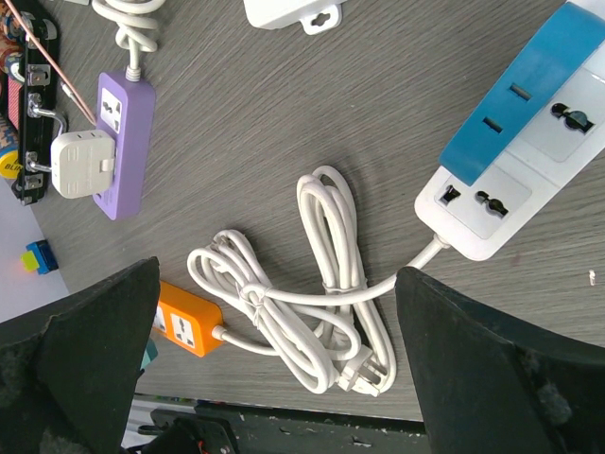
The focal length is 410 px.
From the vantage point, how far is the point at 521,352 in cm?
7.5

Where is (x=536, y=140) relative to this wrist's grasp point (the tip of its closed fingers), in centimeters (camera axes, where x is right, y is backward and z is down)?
(11.3, -3.4, -5.5)

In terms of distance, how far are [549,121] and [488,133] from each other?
0.058 meters

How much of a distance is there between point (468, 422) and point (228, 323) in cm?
35.6

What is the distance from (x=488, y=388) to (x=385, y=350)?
0.720ft

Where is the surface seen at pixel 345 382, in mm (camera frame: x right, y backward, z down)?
(30, -290, 110)

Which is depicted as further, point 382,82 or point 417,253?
point 417,253

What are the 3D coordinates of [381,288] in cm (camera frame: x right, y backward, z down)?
(5.0, -26.5, 4.0)

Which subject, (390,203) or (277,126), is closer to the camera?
(390,203)

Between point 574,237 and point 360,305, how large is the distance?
132mm

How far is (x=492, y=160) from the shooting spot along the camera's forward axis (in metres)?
0.145

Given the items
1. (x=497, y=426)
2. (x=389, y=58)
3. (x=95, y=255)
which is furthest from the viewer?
(x=95, y=255)

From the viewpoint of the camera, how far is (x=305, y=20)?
25.7 centimetres

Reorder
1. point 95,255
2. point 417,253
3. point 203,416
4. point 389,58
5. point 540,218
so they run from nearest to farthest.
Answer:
point 540,218
point 389,58
point 417,253
point 203,416
point 95,255

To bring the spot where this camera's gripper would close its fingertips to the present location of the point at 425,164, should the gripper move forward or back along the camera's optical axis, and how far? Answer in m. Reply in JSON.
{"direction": "forward", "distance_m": 0.100}

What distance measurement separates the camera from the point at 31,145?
53.1cm

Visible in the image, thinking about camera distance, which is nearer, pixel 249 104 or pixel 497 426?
pixel 497 426

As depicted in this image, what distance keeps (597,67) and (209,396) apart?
0.493m

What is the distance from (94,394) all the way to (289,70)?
24.4cm

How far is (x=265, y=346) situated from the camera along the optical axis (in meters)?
0.398

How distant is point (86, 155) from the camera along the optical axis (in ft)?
1.235

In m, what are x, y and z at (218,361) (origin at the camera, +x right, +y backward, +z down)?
(-0.096, -0.464, 0.155)

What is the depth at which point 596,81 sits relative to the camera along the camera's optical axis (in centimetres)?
16.5

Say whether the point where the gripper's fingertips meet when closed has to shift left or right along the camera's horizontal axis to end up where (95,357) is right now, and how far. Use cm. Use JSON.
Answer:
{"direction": "left", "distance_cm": 4.1}

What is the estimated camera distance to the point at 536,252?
8.92 inches

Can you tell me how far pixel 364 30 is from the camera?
24.6 cm

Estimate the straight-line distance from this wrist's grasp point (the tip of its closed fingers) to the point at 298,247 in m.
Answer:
0.184
